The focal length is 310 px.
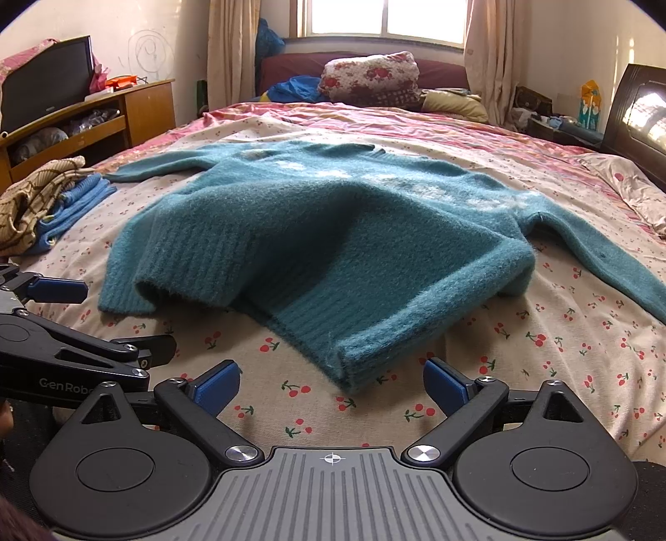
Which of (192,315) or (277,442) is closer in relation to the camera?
(277,442)

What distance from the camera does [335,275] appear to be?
0.785 feet

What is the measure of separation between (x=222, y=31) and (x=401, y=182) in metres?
2.45

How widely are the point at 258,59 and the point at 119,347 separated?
2647 millimetres

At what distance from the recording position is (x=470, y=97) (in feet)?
4.71

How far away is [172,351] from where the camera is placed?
0.17m

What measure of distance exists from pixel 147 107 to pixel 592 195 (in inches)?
71.47

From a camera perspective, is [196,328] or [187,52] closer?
[196,328]

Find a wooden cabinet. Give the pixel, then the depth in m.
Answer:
(105, 116), 0.956 m

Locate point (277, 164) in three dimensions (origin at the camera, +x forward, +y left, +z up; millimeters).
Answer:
(443, 86, 188)

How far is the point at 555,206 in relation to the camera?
326 millimetres

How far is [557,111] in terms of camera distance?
1562mm

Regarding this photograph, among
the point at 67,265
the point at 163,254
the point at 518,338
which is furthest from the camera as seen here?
the point at 67,265

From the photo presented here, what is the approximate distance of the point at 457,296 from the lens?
169 millimetres

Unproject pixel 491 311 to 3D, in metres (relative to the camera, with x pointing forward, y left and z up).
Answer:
(0.230, -0.129, -0.020)

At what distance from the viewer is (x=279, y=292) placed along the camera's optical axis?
23.2cm

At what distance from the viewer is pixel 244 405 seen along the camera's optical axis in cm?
17.1

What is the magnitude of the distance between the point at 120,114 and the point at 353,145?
127.9 centimetres
